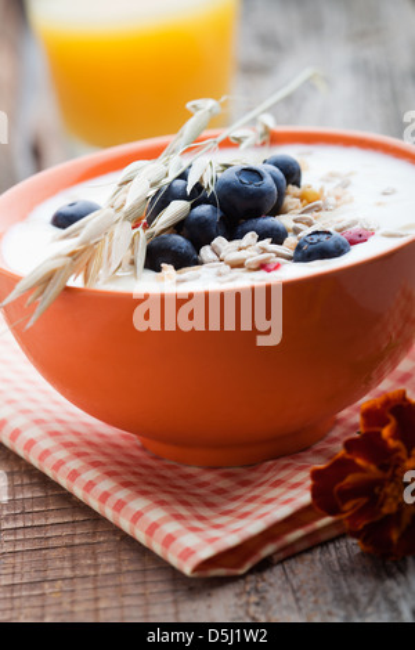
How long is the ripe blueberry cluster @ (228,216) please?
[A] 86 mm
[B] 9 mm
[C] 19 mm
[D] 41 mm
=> A
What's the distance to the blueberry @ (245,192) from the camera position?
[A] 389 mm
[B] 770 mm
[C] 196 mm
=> A
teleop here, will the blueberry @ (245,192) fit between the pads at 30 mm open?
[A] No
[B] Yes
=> B
